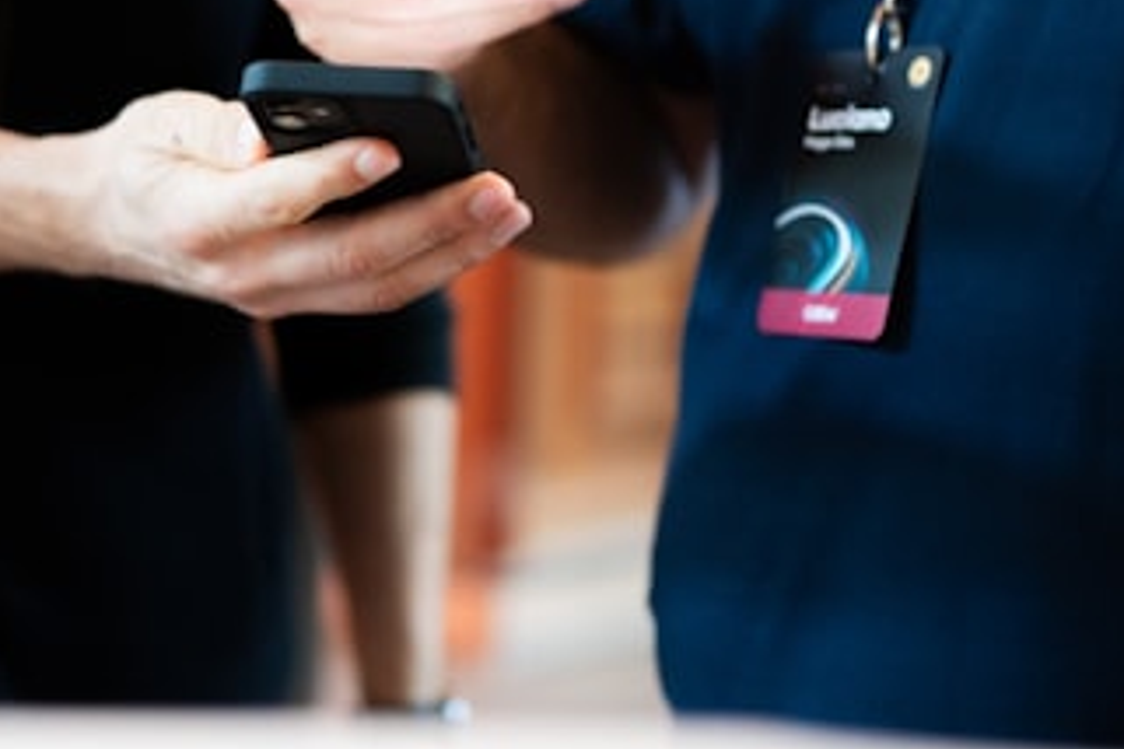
* **the id badge @ column 849, row 197 estimated length:** 0.13 m.
* **camera depth of the black smartphone @ column 365, row 113:** 1.33 m.
